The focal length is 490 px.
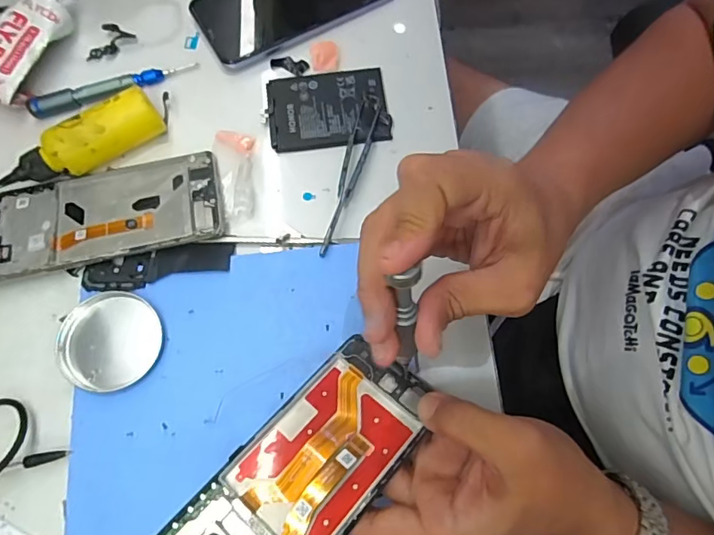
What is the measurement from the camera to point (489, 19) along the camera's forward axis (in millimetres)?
1391

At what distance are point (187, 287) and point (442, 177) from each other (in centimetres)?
21.5

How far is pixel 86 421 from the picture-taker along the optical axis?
12.70 inches

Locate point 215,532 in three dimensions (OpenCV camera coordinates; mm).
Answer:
(-73, 138, 255)

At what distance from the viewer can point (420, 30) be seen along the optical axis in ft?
1.363

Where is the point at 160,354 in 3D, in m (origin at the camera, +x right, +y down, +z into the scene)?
(-0.129, 0.058, 0.331)

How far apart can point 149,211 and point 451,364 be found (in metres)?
0.243

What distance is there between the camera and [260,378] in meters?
0.321

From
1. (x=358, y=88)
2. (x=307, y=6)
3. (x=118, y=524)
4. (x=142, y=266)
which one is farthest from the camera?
(x=307, y=6)

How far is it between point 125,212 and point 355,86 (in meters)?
0.198

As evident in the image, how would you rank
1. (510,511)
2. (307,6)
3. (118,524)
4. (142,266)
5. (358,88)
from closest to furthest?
(510,511) < (118,524) < (142,266) < (358,88) < (307,6)

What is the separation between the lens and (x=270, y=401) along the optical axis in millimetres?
313

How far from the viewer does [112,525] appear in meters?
0.300

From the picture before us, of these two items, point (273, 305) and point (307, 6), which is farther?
point (307, 6)

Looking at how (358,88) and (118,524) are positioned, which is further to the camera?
(358,88)

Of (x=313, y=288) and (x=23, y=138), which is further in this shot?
(x=23, y=138)

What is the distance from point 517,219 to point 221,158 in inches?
9.59

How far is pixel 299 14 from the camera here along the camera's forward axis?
0.439 m

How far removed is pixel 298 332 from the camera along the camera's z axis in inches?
12.97

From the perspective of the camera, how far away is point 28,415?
0.329 m

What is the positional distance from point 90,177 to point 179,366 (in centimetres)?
16.6

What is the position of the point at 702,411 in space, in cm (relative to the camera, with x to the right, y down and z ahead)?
(21.3, 8.9, 28.3)

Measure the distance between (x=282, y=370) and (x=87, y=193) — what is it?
20.1 cm
